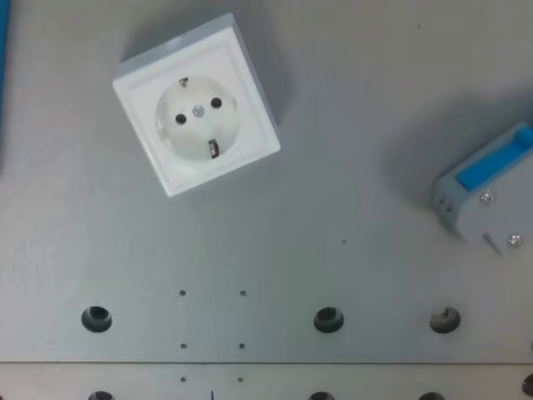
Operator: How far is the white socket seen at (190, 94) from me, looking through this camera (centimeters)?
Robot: About 37.3 cm
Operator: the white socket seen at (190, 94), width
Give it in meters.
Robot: About 0.062 m
